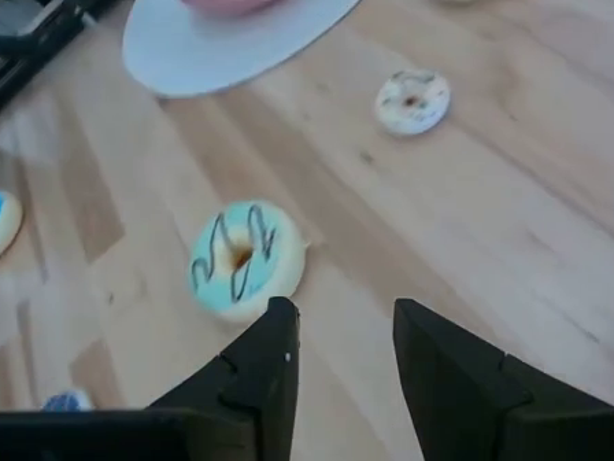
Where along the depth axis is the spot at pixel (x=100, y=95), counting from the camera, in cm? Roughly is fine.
About 52 centimetres.

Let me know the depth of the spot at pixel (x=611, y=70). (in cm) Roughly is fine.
About 26 centimetres.

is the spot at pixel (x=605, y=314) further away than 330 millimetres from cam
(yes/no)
No.

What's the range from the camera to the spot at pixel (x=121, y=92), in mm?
About 501 millimetres.

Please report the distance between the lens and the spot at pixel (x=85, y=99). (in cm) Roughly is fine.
About 53 centimetres.

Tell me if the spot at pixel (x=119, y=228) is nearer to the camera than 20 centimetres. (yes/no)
No.

